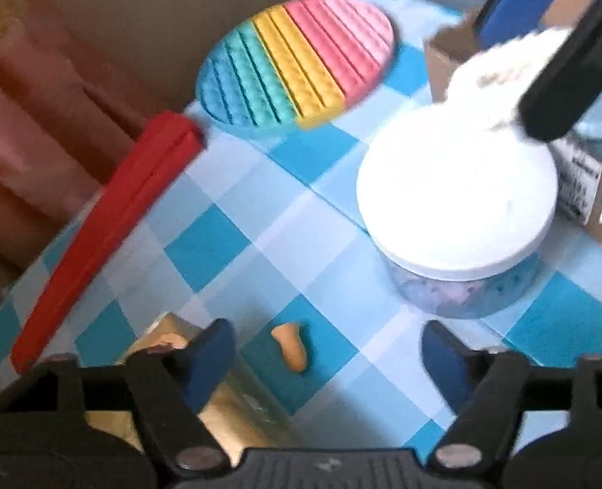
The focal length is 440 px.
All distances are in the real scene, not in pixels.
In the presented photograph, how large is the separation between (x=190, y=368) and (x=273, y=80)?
0.315m

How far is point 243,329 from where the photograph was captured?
27.2cm

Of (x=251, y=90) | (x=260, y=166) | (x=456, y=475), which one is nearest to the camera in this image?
(x=456, y=475)

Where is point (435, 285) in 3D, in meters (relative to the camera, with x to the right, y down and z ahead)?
(0.062, 0.020, 0.199)

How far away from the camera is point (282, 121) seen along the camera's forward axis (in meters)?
0.338

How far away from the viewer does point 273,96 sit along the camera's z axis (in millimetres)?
355

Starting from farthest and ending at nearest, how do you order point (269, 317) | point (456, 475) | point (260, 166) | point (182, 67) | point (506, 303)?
1. point (182, 67)
2. point (260, 166)
3. point (269, 317)
4. point (506, 303)
5. point (456, 475)

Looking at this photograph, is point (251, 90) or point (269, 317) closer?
point (269, 317)

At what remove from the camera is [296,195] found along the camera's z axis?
1.010 ft

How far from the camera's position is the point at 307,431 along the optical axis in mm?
227

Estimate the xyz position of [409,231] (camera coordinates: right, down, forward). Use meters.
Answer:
(0.047, -0.006, 0.187)

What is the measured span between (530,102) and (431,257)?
9.7 centimetres

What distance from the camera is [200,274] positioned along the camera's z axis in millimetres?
304

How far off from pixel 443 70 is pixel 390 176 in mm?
84

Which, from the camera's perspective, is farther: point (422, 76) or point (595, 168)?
point (422, 76)

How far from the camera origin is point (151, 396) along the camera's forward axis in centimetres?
7.9

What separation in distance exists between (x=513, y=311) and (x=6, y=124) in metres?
0.451

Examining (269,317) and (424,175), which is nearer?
(424,175)

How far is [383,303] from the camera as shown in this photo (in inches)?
9.74

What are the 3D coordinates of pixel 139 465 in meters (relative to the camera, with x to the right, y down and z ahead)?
(-0.024, 0.033, 0.057)

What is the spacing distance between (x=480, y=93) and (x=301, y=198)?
0.677 ft

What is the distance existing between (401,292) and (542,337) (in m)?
0.084

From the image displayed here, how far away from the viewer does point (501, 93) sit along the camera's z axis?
0.326ft
